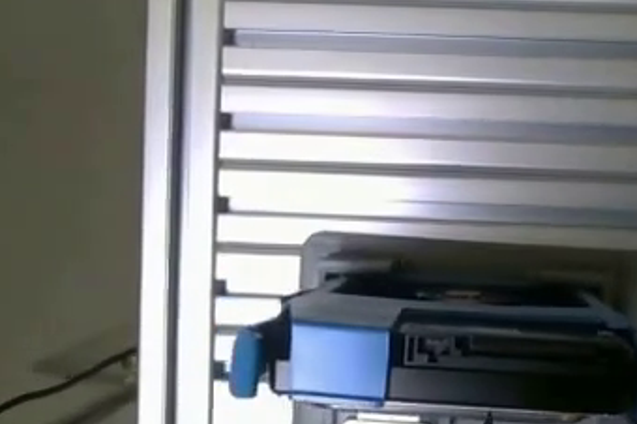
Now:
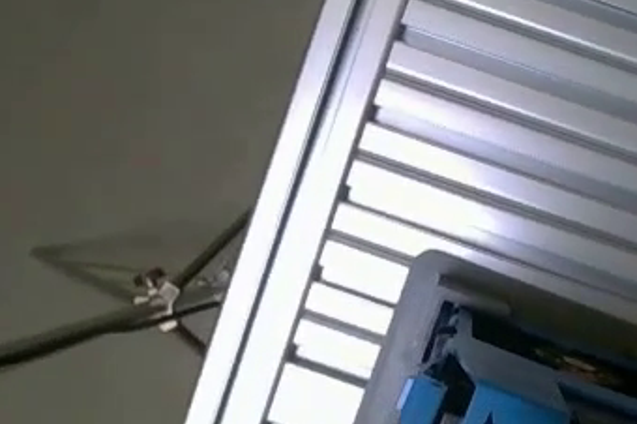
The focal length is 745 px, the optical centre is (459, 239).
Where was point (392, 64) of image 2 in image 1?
[229, 69]
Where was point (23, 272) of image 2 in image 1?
[24, 385]
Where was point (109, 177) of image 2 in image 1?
[78, 270]
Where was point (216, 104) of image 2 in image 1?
hidden
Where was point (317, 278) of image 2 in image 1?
[220, 292]
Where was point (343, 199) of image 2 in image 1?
[222, 210]
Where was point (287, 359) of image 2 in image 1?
[215, 377]
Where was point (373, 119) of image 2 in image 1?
[228, 126]
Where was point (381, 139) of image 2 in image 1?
[241, 143]
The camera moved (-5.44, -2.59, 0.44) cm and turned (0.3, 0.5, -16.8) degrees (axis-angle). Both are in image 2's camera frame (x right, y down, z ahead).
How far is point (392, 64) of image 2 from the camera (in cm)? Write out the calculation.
Same point in image 1: (229, 69)
Lens distortion: small
With the camera's turn undone = (229, 69) rotated by (-0.3, -0.5, 16.8) degrees = (281, 12)
Disparity in x = 281 - 392 = -111 px
Pixels from centre = 281 - 459 = -178 px
Depth = (focal length * move right - pixels from centre * move ahead) / disparity = (745 * (-5.44) - (-178) * 0.44) / (-111) = (-4052.8 - (-78.32)) / (-111) = -3974.48 / (-111) = 35.8 cm
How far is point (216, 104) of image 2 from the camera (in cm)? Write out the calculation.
Same point in image 1: hidden, so can't triangulate
Depth by eye ≈ 114.7 cm
